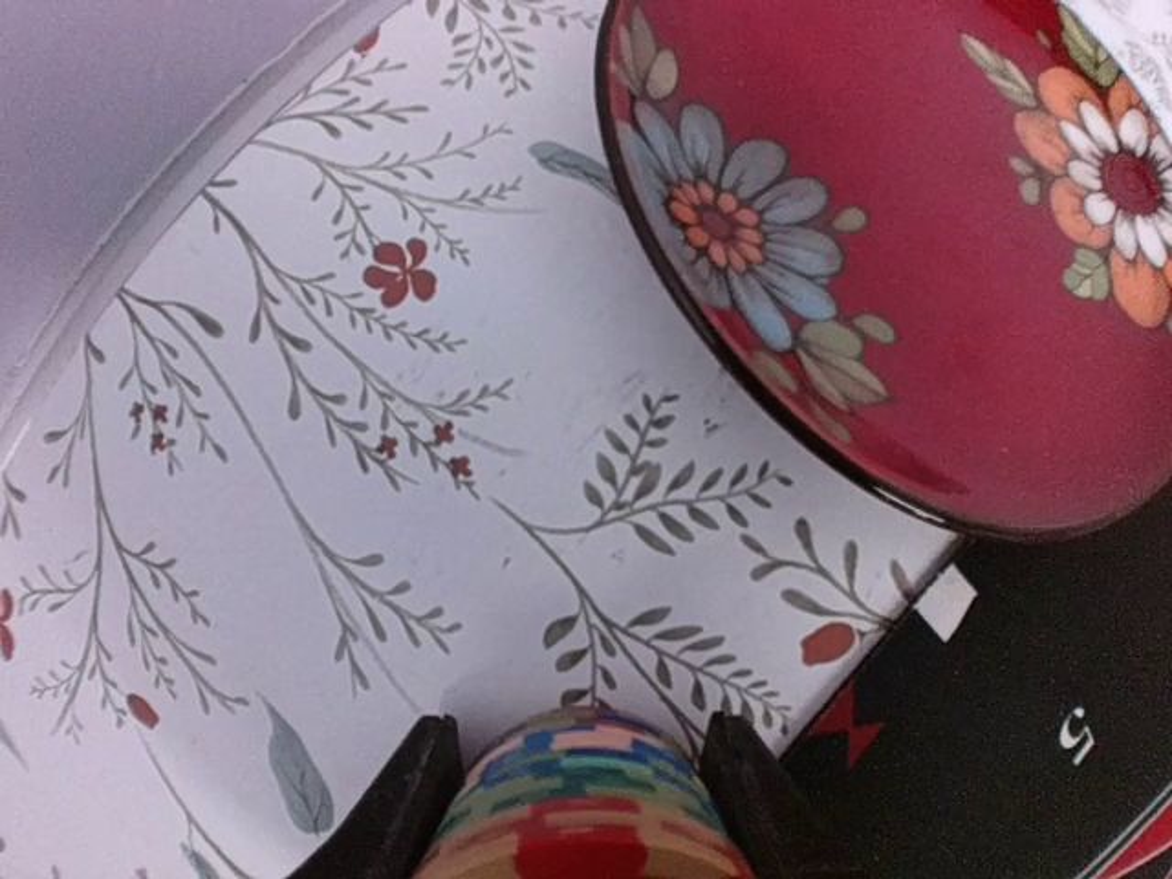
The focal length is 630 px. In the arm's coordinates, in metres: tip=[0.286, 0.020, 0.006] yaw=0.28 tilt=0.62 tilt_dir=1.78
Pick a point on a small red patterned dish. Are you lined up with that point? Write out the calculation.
Small red patterned dish: at (901, 206)
Going straight down, the gripper lands at: (583, 747)
Error right in the picture ≈ 0.063 m
Error up in the picture ≈ 0.096 m
Picture right, in the arm's axes = (cos(yaw), sin(yaw)) = (cos(0.28), sin(0.28)) = (0.961, 0.276)
Picture up, in the arm's axes = (-sin(yaw), cos(yaw)) = (-0.276, 0.961)
Move = error right × picture right + error up × picture up = 0.063 × (0.961, 0.276) + 0.096 × (-0.276, 0.961) = (0.034, 0.110) m
Target = tip + move = (0.286, 0.020) + (0.034, 0.110) = (0.320, 0.130) m
Distance to move = √(0.034² + 0.110²) = 0.115 m
Lined up (within 0.02 m)? 0.115 ≥ 0.02, so no
